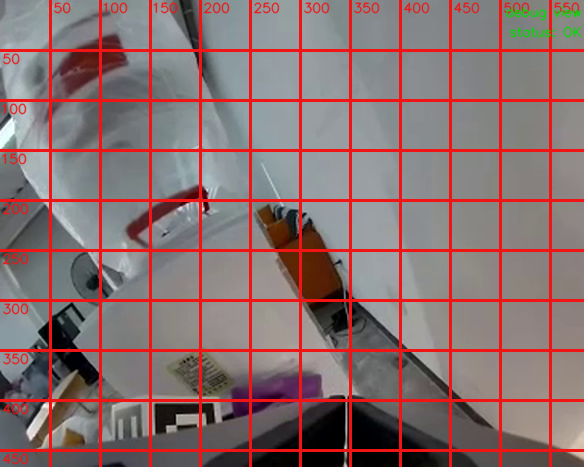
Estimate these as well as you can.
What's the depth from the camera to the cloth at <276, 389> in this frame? 10.6 inches
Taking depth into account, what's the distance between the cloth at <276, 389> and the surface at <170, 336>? 5.6 inches
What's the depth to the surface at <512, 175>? 7.6 inches
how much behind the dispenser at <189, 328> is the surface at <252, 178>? 117.5 inches
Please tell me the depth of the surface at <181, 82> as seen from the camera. 11.6 inches
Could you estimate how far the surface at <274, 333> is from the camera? 10.8 inches
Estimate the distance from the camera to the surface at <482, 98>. 7.7 inches
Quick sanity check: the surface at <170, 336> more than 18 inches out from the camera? no
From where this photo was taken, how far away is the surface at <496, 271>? 10.3 inches
